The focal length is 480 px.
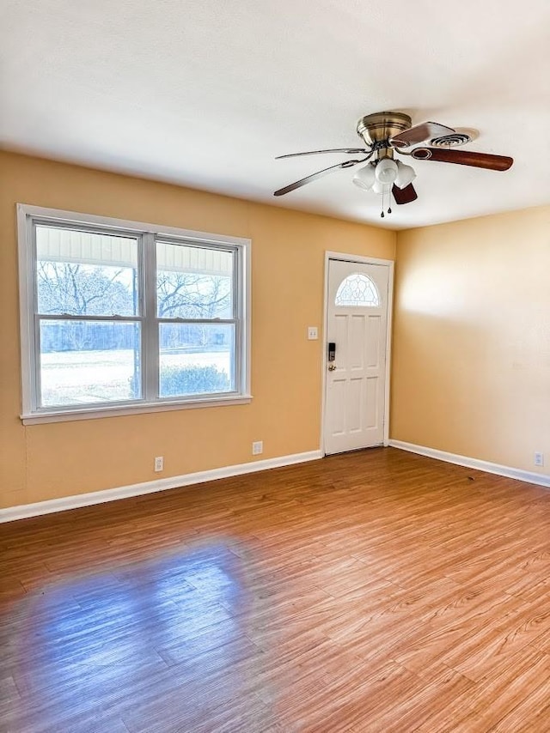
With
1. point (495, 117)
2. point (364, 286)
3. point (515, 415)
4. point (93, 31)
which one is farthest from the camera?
point (364, 286)

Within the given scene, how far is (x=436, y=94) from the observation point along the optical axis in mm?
2283

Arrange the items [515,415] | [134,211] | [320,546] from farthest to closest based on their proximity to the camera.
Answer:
[515,415] > [134,211] > [320,546]

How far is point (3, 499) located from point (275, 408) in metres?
2.36

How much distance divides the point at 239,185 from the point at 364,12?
222 cm

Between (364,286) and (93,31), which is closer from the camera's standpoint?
(93,31)

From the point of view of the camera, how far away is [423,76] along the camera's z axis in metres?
2.13

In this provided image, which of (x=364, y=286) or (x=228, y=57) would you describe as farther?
(x=364, y=286)

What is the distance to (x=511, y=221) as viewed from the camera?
440 cm

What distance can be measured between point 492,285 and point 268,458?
2711 mm

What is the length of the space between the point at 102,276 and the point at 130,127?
125 centimetres

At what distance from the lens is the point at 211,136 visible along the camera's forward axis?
283cm

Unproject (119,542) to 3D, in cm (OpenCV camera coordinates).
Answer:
(-99, 112, 303)

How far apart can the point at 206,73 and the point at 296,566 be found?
2574 mm

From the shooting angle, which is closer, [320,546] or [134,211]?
[320,546]

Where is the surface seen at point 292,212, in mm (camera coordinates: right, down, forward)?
(169, -1484, 4617)

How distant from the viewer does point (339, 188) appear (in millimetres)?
3805

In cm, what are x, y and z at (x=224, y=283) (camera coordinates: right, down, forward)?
(-45, -75, 432)

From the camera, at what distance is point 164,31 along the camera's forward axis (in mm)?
1848

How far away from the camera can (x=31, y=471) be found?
11.1 feet

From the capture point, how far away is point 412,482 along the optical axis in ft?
14.1

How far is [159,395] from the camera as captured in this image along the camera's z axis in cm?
398

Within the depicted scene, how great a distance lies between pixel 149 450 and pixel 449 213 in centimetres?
347
